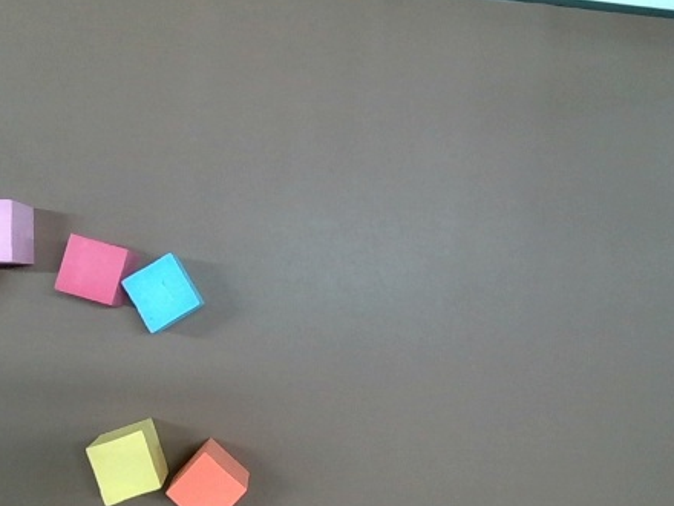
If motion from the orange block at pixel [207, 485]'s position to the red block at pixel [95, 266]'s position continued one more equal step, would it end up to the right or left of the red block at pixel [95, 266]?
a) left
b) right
a
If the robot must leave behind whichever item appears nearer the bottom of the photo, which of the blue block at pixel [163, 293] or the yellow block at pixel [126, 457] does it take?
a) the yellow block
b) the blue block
b
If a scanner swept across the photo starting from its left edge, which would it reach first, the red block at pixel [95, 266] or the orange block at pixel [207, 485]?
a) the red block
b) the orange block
a
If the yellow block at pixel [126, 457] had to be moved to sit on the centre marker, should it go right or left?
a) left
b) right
b
